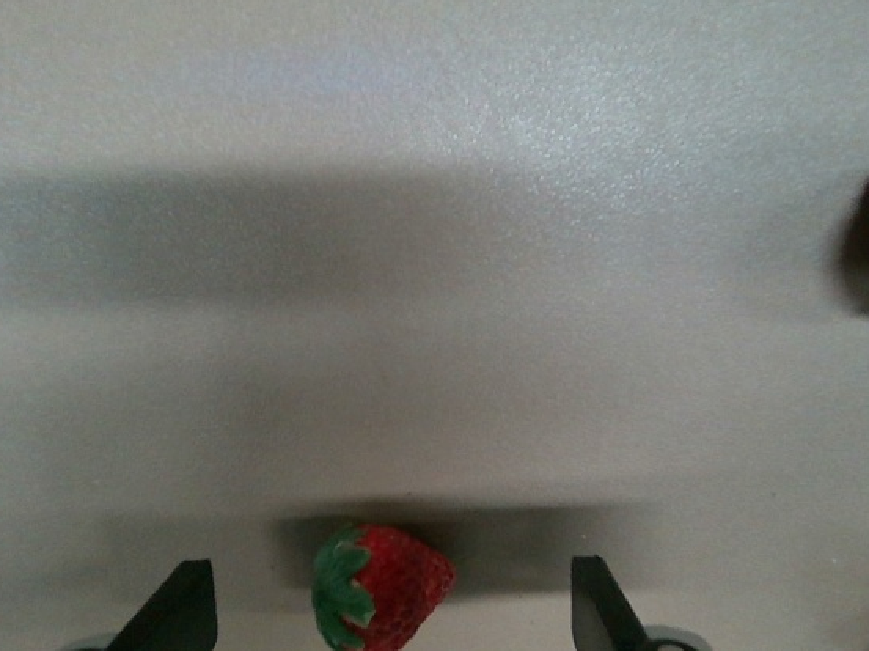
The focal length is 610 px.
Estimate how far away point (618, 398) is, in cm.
15.2
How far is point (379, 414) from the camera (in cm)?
15.2
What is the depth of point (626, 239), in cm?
14.2
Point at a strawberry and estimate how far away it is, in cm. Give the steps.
Position in the image: (377, 590)
Opposite edges: (326, 641), (414, 536)
Size in the image = sqrt((414 - 326)^2 + (641 - 536)^2) = 137 px
Actual size ≈ 3.2 cm
Depth = focal length * actual size / size in the image = 610 * 3.2 / 137 = 14.2 cm
